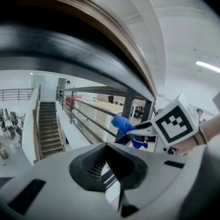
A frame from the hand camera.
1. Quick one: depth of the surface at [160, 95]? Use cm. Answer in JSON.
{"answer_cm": 300.4}
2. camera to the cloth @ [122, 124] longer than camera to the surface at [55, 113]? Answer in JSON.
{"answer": false}
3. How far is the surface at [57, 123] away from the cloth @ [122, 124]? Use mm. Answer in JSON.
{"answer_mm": 4710}
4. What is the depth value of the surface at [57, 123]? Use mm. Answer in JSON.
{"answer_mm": 3400}
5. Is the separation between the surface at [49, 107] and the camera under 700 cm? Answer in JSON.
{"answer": true}
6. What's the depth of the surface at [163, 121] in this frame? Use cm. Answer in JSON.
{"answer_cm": 14.7}
